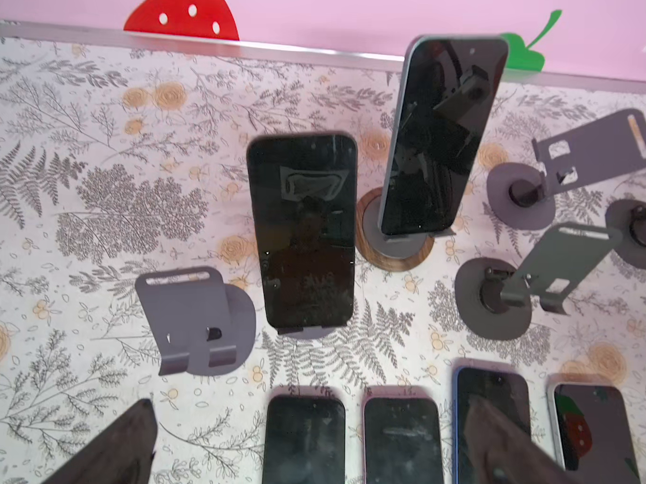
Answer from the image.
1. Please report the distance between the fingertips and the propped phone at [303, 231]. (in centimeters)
14.1
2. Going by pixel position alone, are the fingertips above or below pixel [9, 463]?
above
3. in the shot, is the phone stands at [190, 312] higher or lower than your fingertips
higher
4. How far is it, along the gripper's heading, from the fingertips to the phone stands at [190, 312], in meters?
0.127
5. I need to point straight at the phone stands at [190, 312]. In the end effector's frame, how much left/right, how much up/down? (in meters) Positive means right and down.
(-0.089, 0.065)
